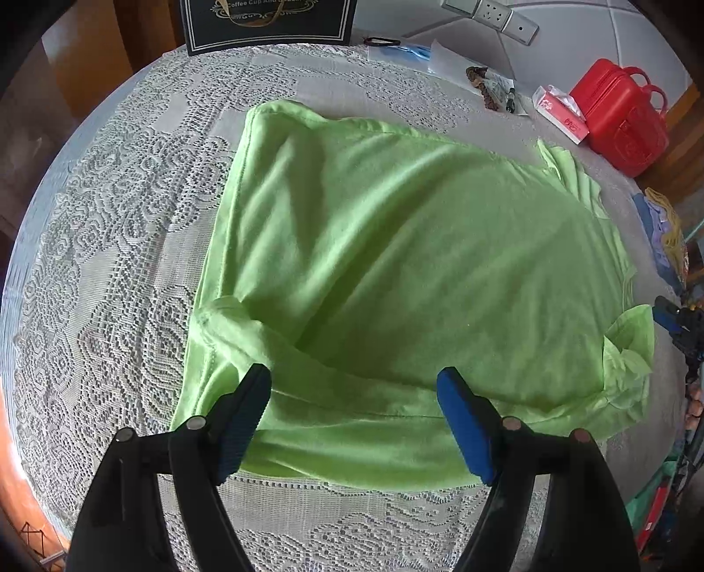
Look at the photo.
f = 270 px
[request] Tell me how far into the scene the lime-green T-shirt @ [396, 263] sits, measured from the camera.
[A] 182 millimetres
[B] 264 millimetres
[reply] A
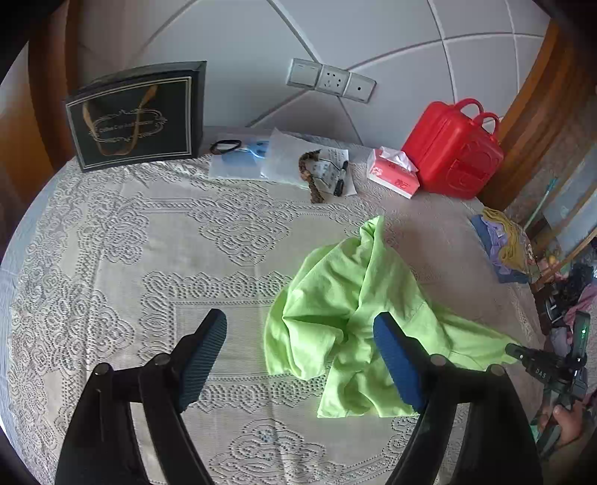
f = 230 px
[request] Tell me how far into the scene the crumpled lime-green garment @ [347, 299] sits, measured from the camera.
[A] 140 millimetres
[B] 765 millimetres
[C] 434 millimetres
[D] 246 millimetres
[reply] D
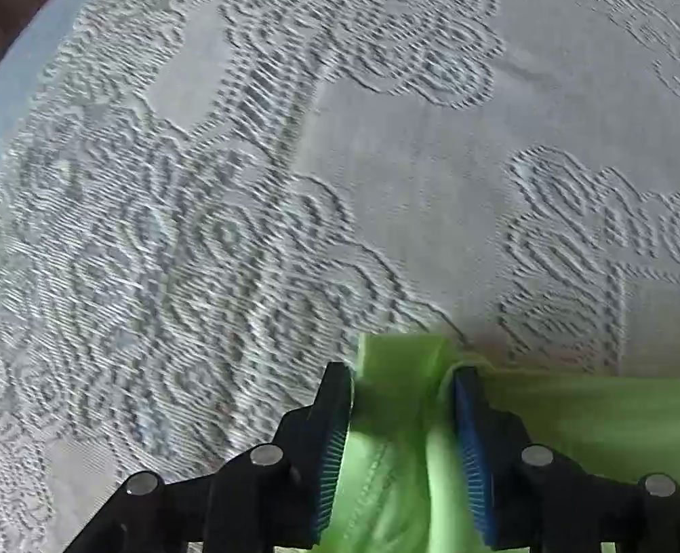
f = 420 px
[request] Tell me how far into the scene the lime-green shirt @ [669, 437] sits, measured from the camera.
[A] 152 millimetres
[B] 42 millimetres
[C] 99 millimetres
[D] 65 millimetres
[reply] C
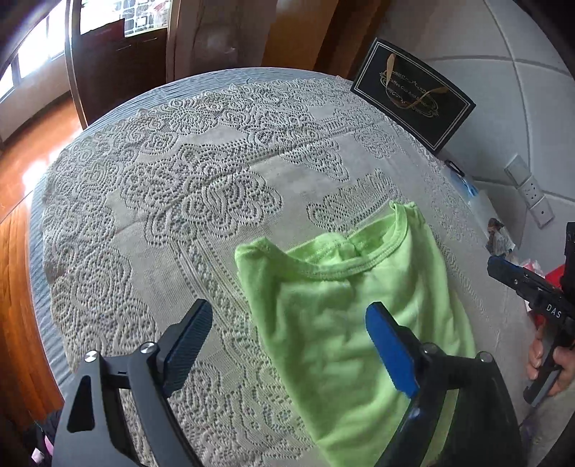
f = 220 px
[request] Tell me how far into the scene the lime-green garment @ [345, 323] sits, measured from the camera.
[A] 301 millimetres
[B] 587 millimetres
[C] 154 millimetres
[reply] C
